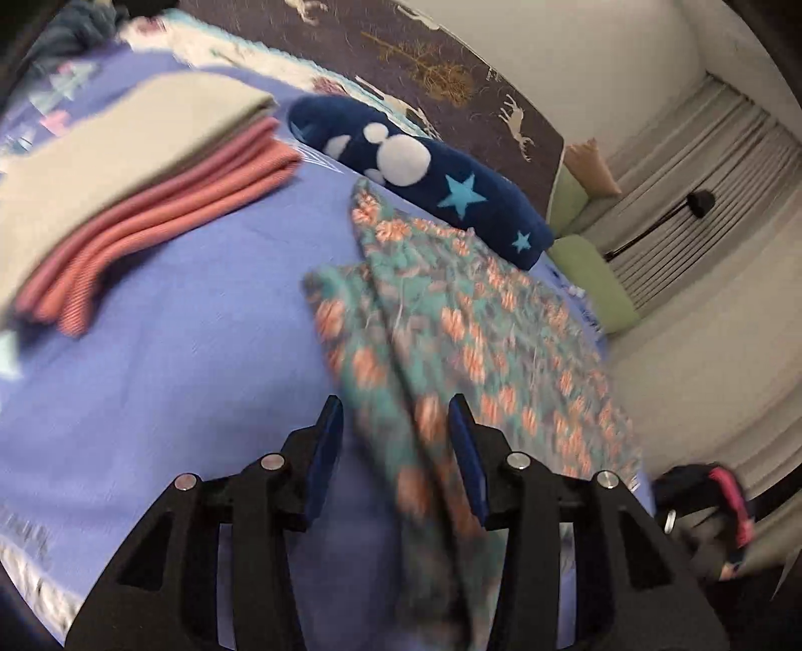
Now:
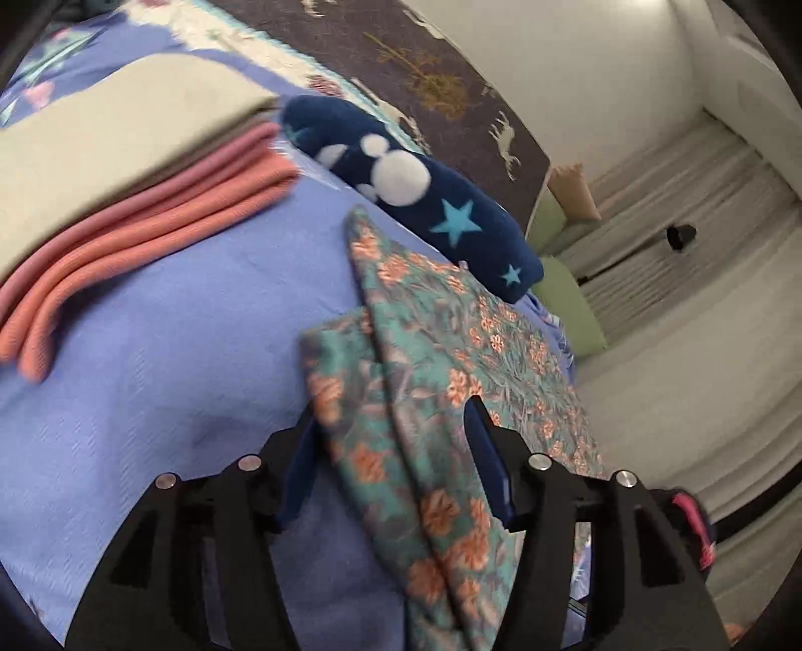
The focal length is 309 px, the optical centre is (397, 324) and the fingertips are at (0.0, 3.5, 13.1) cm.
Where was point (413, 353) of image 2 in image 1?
[407, 292]
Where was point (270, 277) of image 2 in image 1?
[279, 240]
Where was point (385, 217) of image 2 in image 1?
[390, 193]
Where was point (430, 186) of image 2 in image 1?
[431, 163]
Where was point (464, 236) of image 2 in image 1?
[470, 207]
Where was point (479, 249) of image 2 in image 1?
[486, 218]
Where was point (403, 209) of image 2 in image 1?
[409, 188]
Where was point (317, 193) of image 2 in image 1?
[321, 174]
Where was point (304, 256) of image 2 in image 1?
[310, 224]
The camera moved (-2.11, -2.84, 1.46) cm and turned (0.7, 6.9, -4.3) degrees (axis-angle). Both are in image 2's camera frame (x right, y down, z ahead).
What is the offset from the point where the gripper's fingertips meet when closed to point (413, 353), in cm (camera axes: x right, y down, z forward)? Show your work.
In image 1: (407, 292)
Lens distortion: small
Without the rotation = (407, 292) rotated by (-0.7, -6.9, 4.3) degrees = (372, 295)
Shift in y = 295 - 353 = -58 px
Pixels from centre = 295 - 324 = -29 px
Depth = (focal length × move down - pixels from centre × move ahead) / shift = (309 × (-2.84) - (-29) × 1.46) / (-58) = (-877.56 - (-42.34)) / (-58) = -835.22 / (-58) = 14.4 cm
Right of the camera = (x - centre x) × depth / focal length = (413 - 397) × 14.4 / 309 = 0.7 cm
Down from the camera = (y - centre y) × depth / focal length = (353 - 324) × 14.4 / 309 = 1.4 cm
From the fingertips = (right, down, depth) - fingertips = (0.7, 1.4, 14.4) - (0.0, 3.5, 13.1) = (0.7, -2.1, 1.3) cm
Between the fingers? no
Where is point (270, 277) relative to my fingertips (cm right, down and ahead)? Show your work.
In image 1: (279, 240)
Lens distortion: too large to triangulate
Depth by eye ≈ 13.8 cm
Right of the camera ≈ -6.1 cm
Down from the camera ≈ -2.3 cm
From the fingertips = (right, down, depth) - fingertips = (-6.1, -2.3, 13.8) - (0.0, 3.5, 13.1) = (-6.1, -5.8, 0.7) cm
Between the fingers? no
